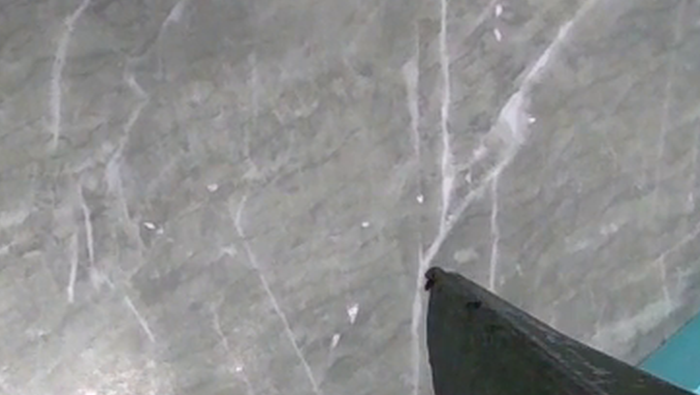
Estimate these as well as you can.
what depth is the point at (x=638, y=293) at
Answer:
around 14.1 in
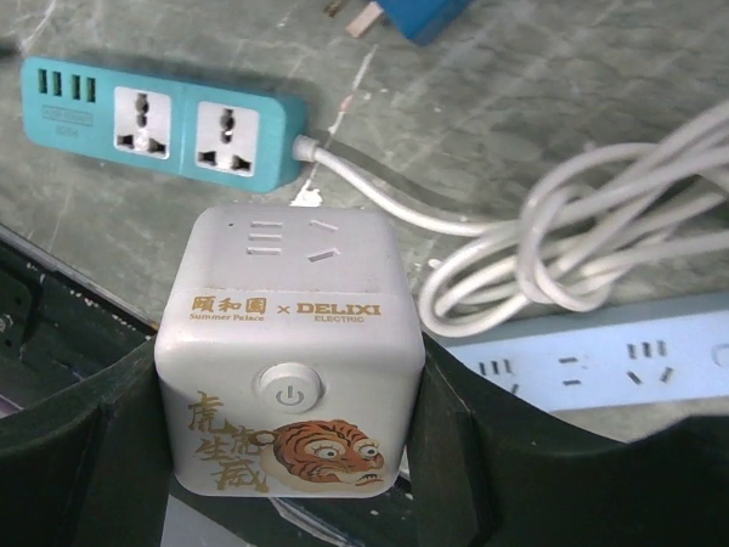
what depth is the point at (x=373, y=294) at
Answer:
around 4.6 in
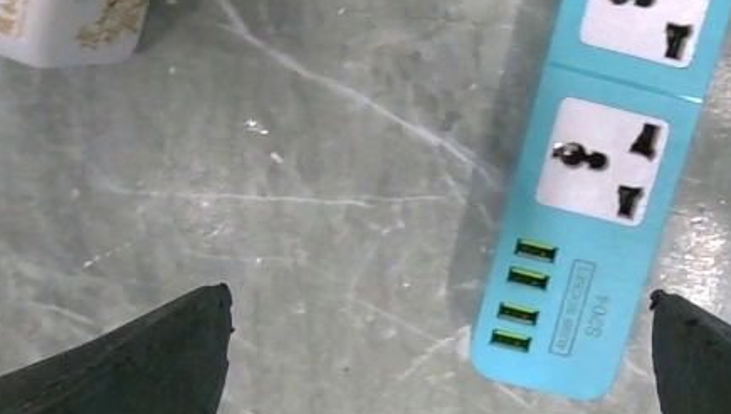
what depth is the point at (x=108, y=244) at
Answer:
around 11.1 in
